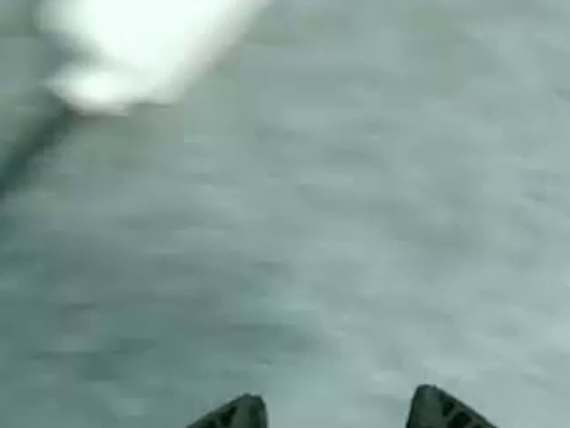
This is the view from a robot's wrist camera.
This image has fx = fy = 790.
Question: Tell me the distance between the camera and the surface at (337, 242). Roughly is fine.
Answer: 17 centimeters

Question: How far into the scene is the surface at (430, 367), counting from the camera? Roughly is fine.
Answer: 16 centimeters

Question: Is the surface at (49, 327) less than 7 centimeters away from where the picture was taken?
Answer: no

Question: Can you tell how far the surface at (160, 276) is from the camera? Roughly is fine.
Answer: 17 centimeters

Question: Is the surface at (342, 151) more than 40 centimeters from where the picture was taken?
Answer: no

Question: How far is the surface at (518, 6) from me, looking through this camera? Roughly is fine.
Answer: 18 centimeters

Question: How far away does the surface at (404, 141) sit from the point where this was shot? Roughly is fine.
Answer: 17 centimeters

